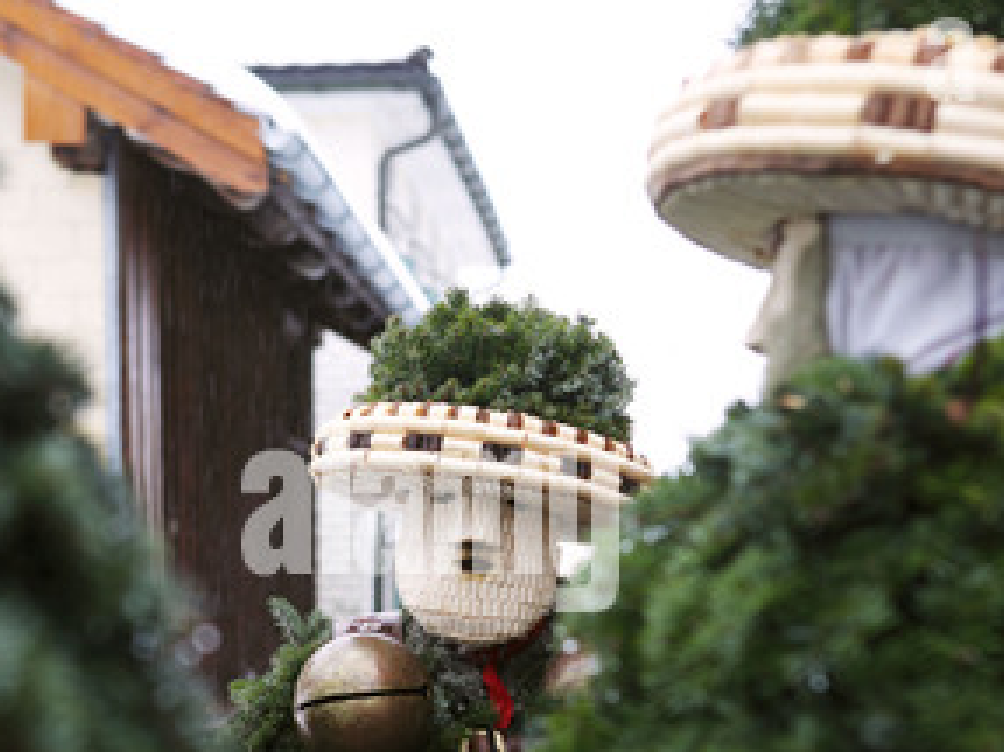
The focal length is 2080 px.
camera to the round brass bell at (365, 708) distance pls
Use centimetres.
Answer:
290.8 cm
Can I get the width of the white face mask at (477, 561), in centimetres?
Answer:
24.1 cm
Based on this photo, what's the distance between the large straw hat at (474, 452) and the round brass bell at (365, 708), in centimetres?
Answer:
40.4 cm
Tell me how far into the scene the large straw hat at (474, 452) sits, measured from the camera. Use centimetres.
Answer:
277.5 cm
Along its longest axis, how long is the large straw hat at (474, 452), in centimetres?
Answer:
45.1 cm
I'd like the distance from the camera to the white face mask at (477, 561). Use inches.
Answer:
116.4 in
